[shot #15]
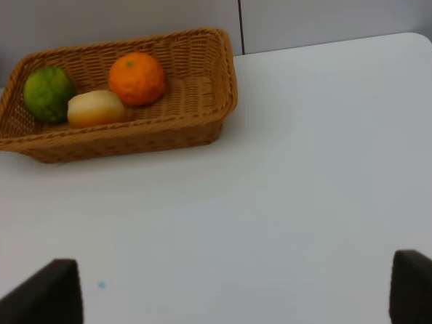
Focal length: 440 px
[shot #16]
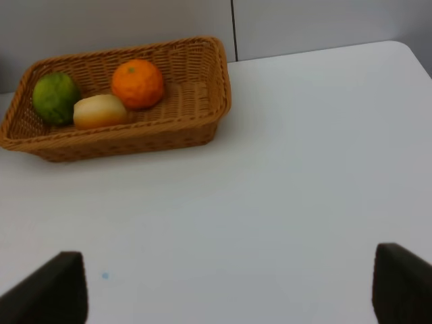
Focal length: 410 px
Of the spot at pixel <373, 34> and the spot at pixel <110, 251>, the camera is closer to the spot at pixel <110, 251>.
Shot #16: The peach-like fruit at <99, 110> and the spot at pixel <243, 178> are 0.20 meters apart.
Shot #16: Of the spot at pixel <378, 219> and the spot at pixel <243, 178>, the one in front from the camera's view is the spot at pixel <378, 219>.
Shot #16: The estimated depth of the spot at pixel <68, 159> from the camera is 0.55 meters.
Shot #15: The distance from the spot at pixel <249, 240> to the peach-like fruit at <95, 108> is 0.23 meters.
